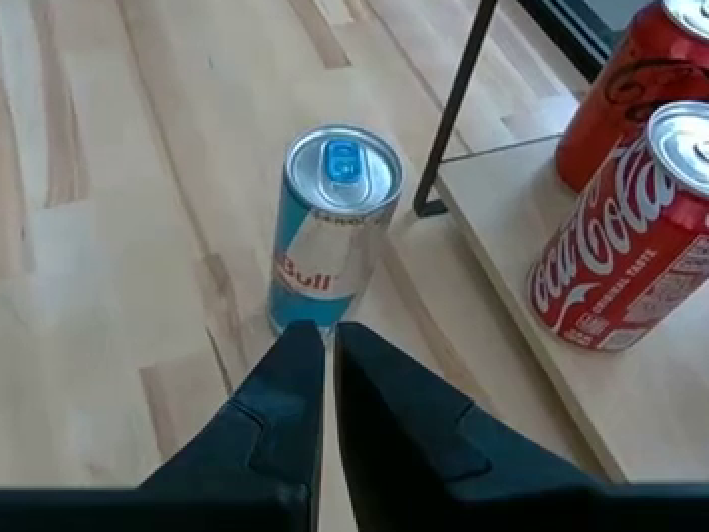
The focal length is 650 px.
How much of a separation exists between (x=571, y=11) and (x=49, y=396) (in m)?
0.52

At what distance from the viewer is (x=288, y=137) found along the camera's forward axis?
18.55 inches

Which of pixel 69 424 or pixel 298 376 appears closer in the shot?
pixel 298 376

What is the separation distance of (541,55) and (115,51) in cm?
35.6

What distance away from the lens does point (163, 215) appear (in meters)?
0.41

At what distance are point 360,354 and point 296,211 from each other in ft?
0.64

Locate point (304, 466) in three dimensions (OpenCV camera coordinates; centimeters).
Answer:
(-0.5, 1.9, 6.3)

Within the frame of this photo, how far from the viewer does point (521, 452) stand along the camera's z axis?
67 millimetres

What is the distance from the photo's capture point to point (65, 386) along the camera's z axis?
0.34 metres

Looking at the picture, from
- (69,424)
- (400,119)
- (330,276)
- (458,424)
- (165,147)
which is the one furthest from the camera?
(400,119)

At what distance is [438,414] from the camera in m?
0.07

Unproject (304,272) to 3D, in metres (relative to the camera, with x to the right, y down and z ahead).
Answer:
(-0.025, 0.003, 0.310)

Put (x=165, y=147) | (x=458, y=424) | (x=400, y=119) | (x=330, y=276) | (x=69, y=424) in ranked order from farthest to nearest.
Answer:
1. (x=400, y=119)
2. (x=165, y=147)
3. (x=69, y=424)
4. (x=330, y=276)
5. (x=458, y=424)

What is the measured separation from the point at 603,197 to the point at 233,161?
25.1cm

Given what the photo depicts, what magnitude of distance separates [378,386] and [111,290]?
0.33 metres

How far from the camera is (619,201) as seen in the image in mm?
284

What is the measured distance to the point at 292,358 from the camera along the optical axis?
89 millimetres

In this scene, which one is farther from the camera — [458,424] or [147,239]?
[147,239]

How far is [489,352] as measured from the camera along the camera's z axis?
15.79 inches

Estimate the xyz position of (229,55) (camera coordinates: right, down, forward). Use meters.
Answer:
(-0.101, -0.170, 0.510)

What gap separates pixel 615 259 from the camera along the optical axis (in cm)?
29.8

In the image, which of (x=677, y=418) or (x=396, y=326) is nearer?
(x=677, y=418)

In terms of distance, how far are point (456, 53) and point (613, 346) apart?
0.31 metres
